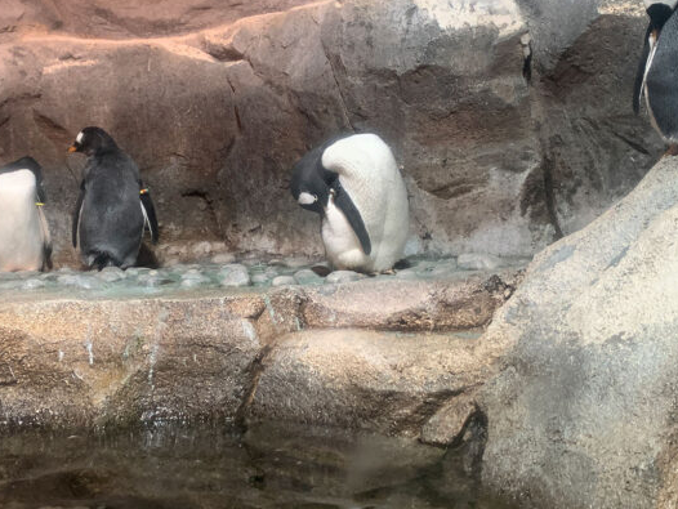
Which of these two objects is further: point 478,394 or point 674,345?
point 478,394

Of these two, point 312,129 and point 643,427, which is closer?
point 643,427

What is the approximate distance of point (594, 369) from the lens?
319 cm

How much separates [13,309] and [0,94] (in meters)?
3.38

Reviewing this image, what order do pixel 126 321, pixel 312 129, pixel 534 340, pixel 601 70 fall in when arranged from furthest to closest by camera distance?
pixel 312 129, pixel 601 70, pixel 126 321, pixel 534 340

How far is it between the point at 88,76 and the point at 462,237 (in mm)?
2977

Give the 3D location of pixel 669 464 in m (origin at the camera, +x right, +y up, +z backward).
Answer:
(0.91, -0.58, -2.85)

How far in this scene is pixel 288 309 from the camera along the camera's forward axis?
436cm

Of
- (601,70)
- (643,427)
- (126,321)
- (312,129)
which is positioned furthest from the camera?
(312,129)

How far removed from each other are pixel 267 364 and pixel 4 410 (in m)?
1.11

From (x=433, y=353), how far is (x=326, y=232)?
1.87 metres

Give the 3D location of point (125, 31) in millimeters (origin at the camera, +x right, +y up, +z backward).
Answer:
(-1679, 1755, -7610)

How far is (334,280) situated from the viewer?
4868 mm

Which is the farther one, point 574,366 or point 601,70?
point 601,70

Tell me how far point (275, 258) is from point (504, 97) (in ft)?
6.13

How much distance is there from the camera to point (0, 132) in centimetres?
715

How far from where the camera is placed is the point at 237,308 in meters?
4.25

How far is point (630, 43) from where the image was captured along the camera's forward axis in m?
5.19

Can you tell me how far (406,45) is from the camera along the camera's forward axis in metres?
5.88

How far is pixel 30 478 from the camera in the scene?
11.5 feet

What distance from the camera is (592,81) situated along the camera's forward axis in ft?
17.8

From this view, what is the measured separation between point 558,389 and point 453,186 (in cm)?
294

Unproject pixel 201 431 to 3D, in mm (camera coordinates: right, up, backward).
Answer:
(-569, -727, -4096)
